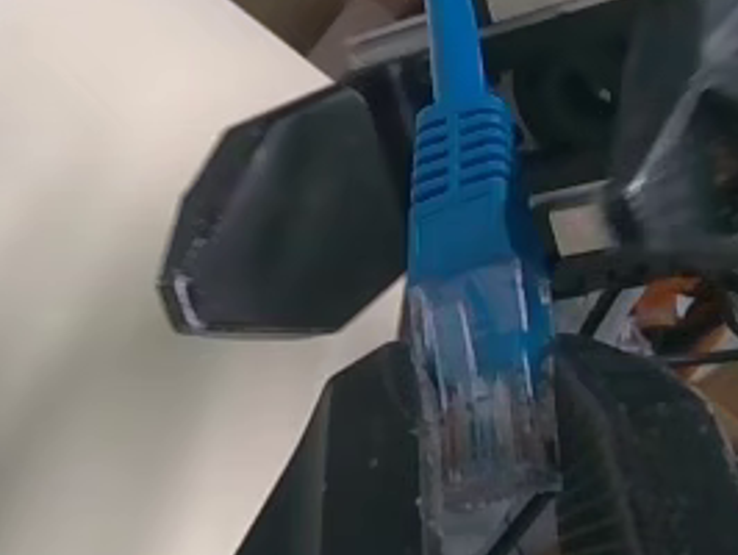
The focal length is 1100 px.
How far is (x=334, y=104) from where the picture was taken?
0.506 ft

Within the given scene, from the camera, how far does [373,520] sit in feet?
0.23

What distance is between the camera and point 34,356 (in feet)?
0.95

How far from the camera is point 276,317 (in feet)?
0.46

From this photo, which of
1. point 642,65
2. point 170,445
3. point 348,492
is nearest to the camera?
point 348,492

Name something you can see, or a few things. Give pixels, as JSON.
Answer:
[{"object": "blue cable", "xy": [445, 20]}]

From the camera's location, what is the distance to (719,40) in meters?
0.13

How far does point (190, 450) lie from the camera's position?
0.30m

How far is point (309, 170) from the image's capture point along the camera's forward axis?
147mm

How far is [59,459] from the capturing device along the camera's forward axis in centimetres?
27.2

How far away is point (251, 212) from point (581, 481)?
67 mm

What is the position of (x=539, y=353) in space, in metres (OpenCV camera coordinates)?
(0.014, 0.006, 0.093)

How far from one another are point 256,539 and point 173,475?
0.747ft

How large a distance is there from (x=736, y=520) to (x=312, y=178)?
90mm

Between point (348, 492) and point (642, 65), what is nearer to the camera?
point (348, 492)

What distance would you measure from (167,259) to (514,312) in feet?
0.16

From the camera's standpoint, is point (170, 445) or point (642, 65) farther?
point (170, 445)

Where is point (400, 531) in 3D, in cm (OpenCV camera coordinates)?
(0.2, 1.6, 6.9)
